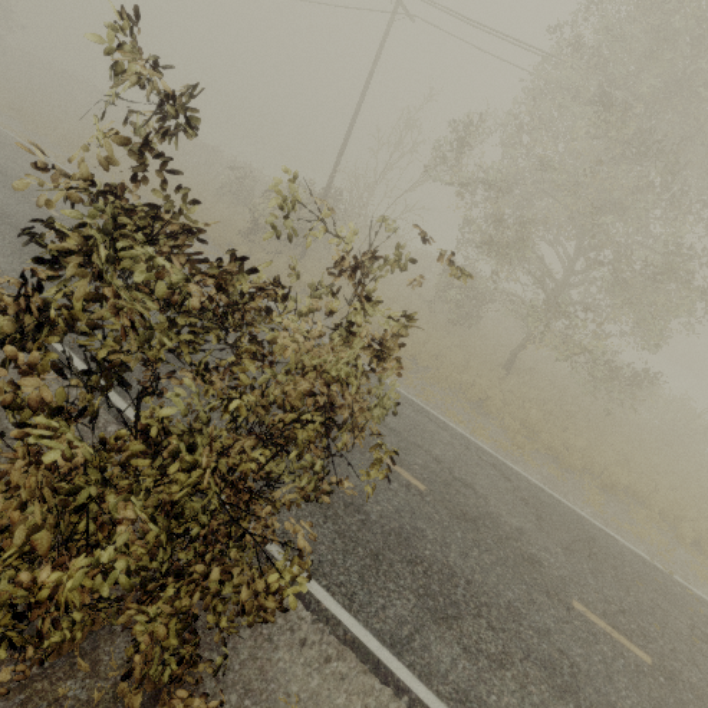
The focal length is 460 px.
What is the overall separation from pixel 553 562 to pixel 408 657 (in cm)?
434

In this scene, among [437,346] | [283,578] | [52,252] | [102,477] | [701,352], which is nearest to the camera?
[102,477]

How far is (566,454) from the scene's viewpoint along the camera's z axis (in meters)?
13.7

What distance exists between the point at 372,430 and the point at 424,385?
1040 cm

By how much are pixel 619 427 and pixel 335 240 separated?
17.9m

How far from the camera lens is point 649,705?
23.5ft

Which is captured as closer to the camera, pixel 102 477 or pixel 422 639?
pixel 102 477

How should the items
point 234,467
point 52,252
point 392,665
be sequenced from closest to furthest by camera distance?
point 52,252
point 234,467
point 392,665

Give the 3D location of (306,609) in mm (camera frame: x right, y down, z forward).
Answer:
(-674, 3779, 6963)

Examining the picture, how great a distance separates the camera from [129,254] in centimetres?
317

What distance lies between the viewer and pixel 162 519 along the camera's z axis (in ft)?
11.2

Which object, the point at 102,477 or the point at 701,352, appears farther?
the point at 701,352

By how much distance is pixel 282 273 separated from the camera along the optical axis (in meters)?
20.6

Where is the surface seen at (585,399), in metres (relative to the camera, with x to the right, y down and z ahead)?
(10.76, 2.12, 20.58)

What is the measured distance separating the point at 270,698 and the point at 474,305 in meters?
18.1

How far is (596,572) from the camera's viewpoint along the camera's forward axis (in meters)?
9.62

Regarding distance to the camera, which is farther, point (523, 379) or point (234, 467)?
point (523, 379)

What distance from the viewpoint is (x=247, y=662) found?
6104 mm

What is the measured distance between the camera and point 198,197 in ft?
85.8

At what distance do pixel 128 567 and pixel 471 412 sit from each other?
12483 millimetres

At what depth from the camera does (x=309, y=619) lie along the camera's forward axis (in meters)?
6.84
